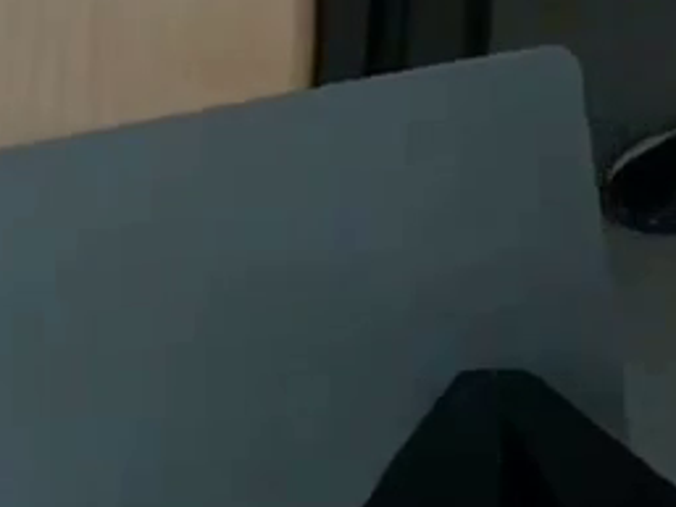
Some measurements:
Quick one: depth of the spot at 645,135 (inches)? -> 24.9in.
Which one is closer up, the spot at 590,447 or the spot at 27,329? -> The spot at 590,447.
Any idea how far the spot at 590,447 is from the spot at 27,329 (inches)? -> 3.3in.
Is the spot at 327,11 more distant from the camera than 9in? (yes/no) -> No.
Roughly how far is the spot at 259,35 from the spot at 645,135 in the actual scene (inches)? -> 22.7in.
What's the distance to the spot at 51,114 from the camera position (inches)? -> 4.9in.
